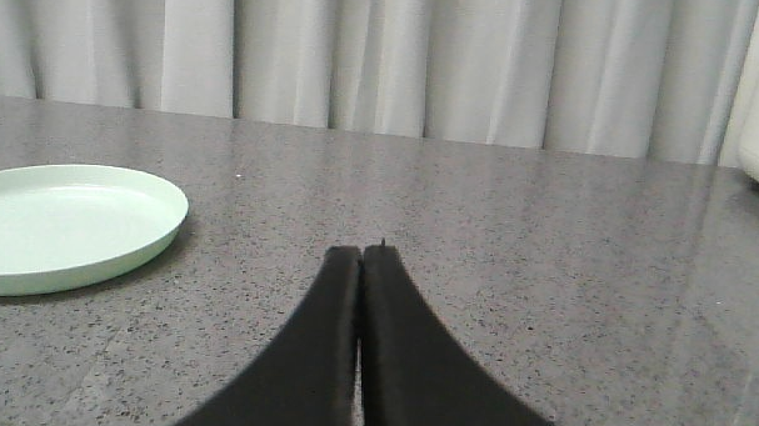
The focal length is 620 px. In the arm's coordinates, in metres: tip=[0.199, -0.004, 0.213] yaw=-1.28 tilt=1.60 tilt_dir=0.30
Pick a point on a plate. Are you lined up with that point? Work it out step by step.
Plate: at (53, 227)
Spot straight below the gripper: (363, 283)
Error right in the image ≈ -0.199 m
Error up in the image ≈ 0.291 m
Image right, in the arm's axes = (cos(yaw), sin(yaw)) = (cos(-1.28), sin(-1.28)) = (0.287, -0.958)
Image up, in the arm's axes = (-sin(yaw), cos(yaw)) = (0.958, 0.287)
Move = error right × image right + error up × image up = -0.199 × (0.287, -0.958) + 0.291 × (0.958, 0.287) = (0.222, 0.274) m
Goal = tip + move = (0.199, -0.004) + (0.222, 0.274) = (0.421, 0.270) m
Length of the move = √(0.222² + 0.274²) = 0.353 m
Lined up (within 0.02 m)? 0.353 ≥ 0.02, so no
